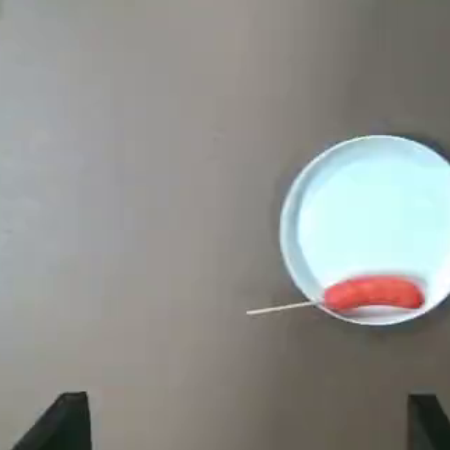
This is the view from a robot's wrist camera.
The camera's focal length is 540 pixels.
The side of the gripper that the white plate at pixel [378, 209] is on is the right.
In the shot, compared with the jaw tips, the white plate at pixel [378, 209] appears higher.
